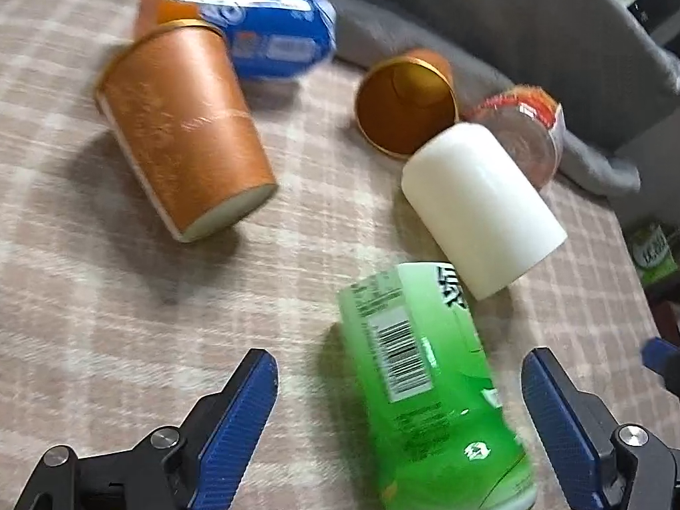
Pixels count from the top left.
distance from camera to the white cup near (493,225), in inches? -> 9.2
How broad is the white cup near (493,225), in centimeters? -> 9.6
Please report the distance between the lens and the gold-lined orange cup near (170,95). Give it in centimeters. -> 13.9
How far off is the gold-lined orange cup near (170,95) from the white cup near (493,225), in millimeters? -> 181
